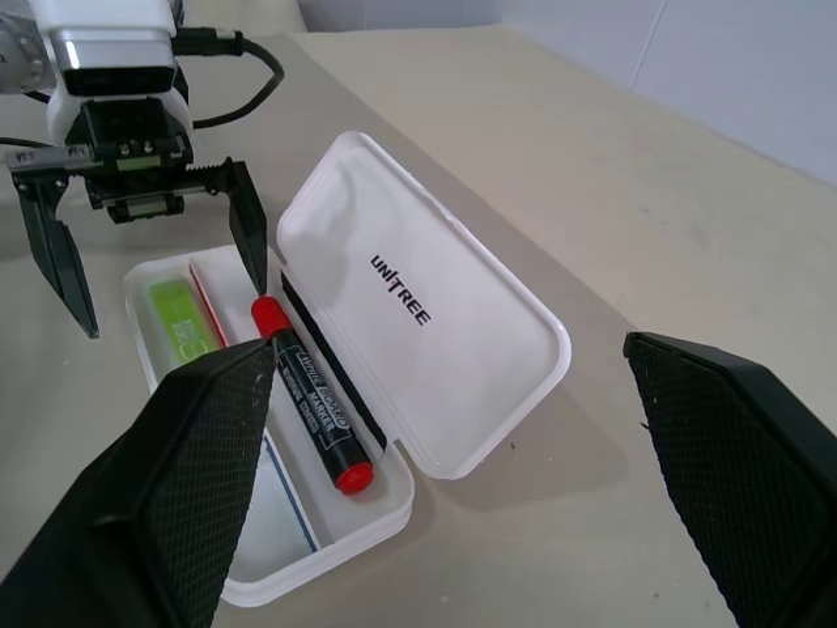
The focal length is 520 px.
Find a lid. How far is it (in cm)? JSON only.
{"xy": [449, 347], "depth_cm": 24.2}
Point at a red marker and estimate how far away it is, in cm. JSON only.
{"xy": [347, 463], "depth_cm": 22.6}
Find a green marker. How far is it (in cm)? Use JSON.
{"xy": [175, 301], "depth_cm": 28.9}
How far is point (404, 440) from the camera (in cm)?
24.3
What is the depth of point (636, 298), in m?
0.372
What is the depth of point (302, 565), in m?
0.197
